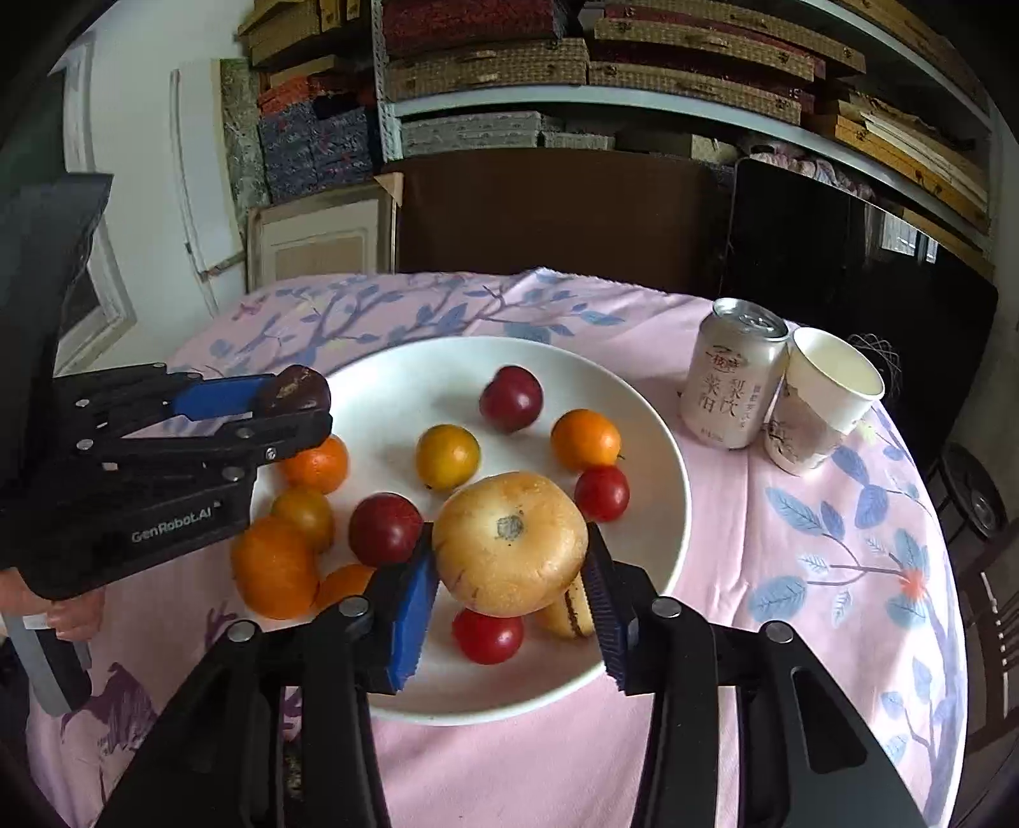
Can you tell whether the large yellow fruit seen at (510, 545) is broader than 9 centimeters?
no
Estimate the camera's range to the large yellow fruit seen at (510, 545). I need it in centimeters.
roughly 9.9 centimeters
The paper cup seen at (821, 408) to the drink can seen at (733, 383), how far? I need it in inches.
roughly 2.4 inches
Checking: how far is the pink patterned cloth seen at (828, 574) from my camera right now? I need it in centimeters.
roughly 16.1 centimeters
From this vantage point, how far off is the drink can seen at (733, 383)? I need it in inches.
roughly 8.3 inches
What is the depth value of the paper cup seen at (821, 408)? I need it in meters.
roughly 0.179 meters
